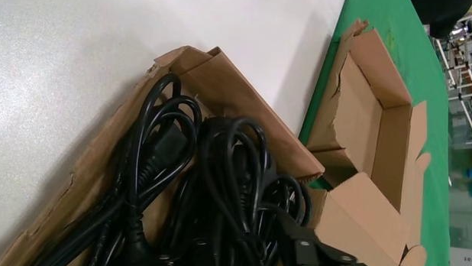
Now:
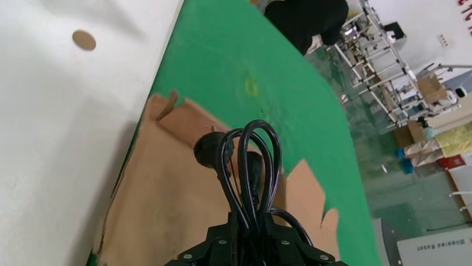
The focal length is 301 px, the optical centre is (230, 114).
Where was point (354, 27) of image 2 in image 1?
[464, 28]
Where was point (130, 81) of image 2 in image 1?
[330, 9]
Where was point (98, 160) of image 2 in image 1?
[316, 51]
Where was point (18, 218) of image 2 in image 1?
[290, 62]
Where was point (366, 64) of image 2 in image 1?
[467, 70]
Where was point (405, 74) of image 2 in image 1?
out of view
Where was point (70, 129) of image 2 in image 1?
[306, 27]
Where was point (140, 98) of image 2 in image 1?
[334, 23]
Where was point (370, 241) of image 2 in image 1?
[444, 195]
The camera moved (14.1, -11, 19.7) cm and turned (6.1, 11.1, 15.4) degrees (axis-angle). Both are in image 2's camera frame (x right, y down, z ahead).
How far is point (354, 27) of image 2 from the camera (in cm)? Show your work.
Same point in image 1: (464, 28)
Lens distortion: small
Corrected for the turn = (464, 28) rotated by (-6.1, -11.1, -15.4) degrees = (355, 25)
Parallax in y = 25 - 27 = -2 px, too small to triangulate
Depth ~ 452.4 cm
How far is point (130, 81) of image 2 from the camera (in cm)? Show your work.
Same point in image 1: (330, 9)
Lens distortion: small
Corrected for the turn = (330, 9) rotated by (-6.1, -11.1, -15.4) degrees = (242, 33)
Parallax in x = 242 - 130 = 112 px
Pixels from centre = 242 - 230 = 12 px
Depth = (focal length * move right - pixels from centre * move ahead) / parallax = (301 * 14.1 - 12 * 19.7) / 112 = (4244.1 - 236.4) / 112 = 4007.7 / 112 = 35.8 cm
